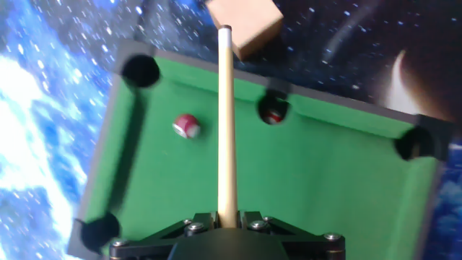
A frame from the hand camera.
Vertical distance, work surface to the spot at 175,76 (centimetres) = 6.4
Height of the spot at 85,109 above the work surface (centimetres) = 0.0
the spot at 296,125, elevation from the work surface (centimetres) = 5.2
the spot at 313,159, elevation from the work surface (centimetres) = 5.1
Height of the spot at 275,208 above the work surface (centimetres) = 5.1
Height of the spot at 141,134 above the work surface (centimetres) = 5.1
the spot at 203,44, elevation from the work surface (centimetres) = 0.0
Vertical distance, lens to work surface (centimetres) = 39.5
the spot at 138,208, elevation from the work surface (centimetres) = 5.0
